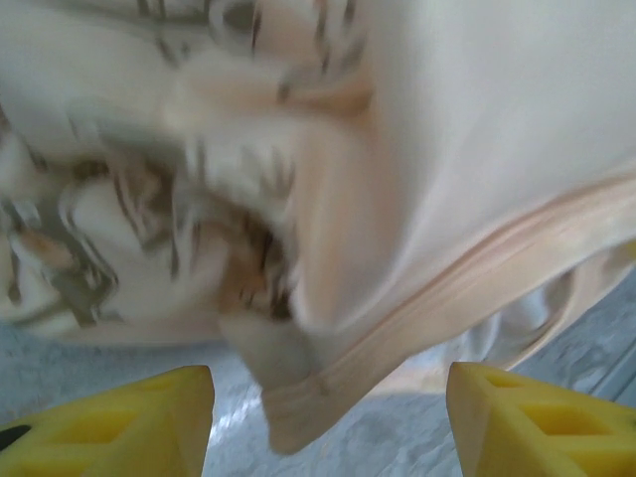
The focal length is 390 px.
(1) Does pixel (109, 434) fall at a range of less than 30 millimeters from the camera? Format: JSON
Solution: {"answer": false}
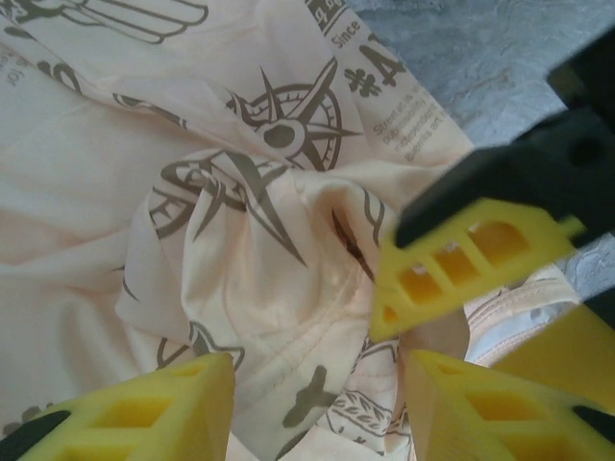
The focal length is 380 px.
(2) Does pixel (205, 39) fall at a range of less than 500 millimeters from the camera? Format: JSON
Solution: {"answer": true}
